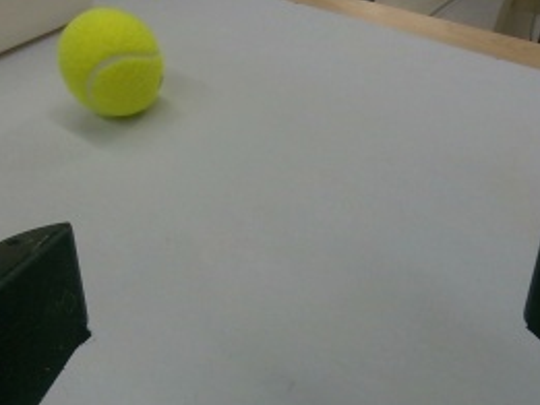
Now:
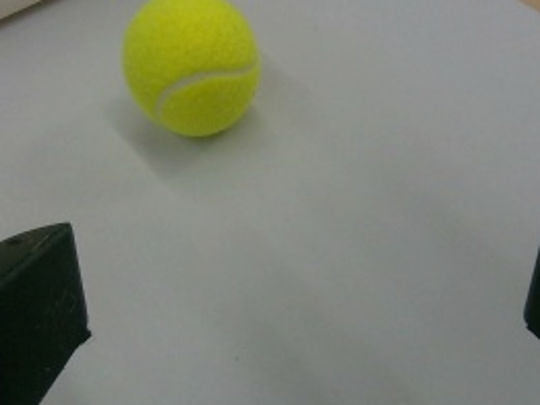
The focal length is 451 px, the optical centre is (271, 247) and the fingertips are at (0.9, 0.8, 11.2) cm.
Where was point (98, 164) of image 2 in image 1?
[45, 147]
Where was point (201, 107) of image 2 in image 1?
[120, 83]
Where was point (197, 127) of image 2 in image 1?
[121, 104]
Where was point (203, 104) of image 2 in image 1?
[122, 80]
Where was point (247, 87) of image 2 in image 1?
[154, 69]
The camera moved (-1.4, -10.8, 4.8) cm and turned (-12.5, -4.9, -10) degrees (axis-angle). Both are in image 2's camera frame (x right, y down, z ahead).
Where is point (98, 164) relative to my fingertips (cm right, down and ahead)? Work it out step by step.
In image 1: (45, 147)
Lens distortion: small
Corrected for the turn = (45, 147) rotated by (12.5, 4.9, 10) degrees = (105, 6)
Parallax in y = 6 − 164 = -158 px
Pixels from centre = 6 − 247 = -241 px
Depth = (focal length × move down − pixels from centre × move ahead) / parallax = (451 × (-10.8) − (-241) × 4.8) / (-158) = (-4870.8 − (-1156.8)) / (-158) = -3714 / (-158) = 23.5 cm
Right of the camera = (x − centre x) × depth / focal length = (98 − 271) × 23.5 / 451 = -9.0 cm
Down from the camera = (y − centre y) × depth / focal length = (164 − 247) × 23.5 / 451 = -4.3 cm
Offset = (right, down, depth) − fingertips = (-9.0, -4.3, 23.5) − (0.9, 0.8, 11.2) = (-9.9, -5.1, 12.3) cm
Is that point where the fingertips would close? no
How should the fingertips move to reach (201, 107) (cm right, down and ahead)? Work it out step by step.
In image 1: (120, 83)
Lens distortion: small
Corrected for the turn = (120, 83) rotated by (12.5, 4.9, 10) degrees = (189, -58)
Parallax in y = -58 − 107 = -165 px
Pixels from centre = -58 − 247 = -305 px
Depth = (focal length × move down − pixels from centre × move ahead) / parallax = (451 × (-10.8) − (-305) × 4.8) / (-165) = (-4870.8 − (-1464)) / (-165) = -3406.8 / (-165) = 20.6 cm
Right of the camera = (x − centre x) × depth / focal length = (201 − 271) × 20.6 / 451 = -3.2 cm
Down from the camera = (y − centre y) × depth / focal length = (107 − 247) × 20.6 / 451 = -6.4 cm
Offset = (right, down, depth) − fingertips = (-3.2, -6.4, 20.6) − (0.9, 0.8, 11.2) = (-4.1, -7.2, 9.4) cm
Is that point where the fingertips would close? no
